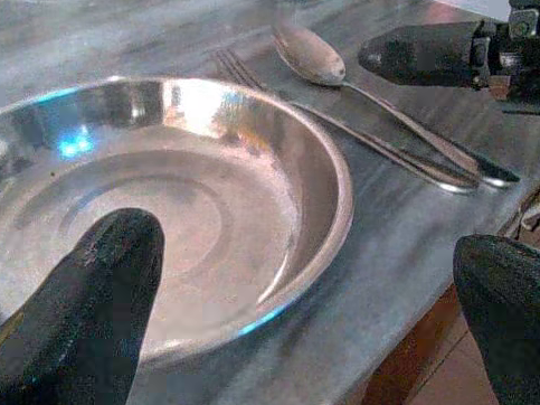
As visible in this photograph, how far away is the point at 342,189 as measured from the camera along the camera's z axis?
17.7 centimetres

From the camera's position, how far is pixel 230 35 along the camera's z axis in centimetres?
37.0

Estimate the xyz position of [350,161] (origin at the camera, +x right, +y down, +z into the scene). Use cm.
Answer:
(4.3, -2.2, 24.0)

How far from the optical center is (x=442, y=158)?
0.249 metres

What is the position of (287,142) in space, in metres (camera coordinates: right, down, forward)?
(0.009, -0.029, 0.216)

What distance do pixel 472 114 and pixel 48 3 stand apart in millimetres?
367

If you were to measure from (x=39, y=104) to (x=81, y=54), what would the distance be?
14.0 cm

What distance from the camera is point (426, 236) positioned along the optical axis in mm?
202

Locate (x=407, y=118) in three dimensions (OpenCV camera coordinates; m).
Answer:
(0.084, -0.052, 0.276)

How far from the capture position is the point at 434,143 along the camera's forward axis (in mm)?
258

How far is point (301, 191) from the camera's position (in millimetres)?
203

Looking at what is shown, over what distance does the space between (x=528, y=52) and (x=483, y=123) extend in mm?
88

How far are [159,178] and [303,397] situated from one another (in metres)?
0.121

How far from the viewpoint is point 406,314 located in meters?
0.172

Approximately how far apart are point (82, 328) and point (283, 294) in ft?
0.255

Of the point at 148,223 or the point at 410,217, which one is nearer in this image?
the point at 148,223

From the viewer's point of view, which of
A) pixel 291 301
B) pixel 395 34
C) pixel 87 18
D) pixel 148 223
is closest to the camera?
pixel 148 223

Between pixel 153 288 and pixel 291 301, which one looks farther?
pixel 291 301

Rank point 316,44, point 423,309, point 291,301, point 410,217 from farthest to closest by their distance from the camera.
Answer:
point 316,44, point 410,217, point 423,309, point 291,301

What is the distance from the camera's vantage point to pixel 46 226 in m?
0.188

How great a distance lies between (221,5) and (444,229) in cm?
32.2

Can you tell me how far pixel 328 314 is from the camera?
16.9 cm
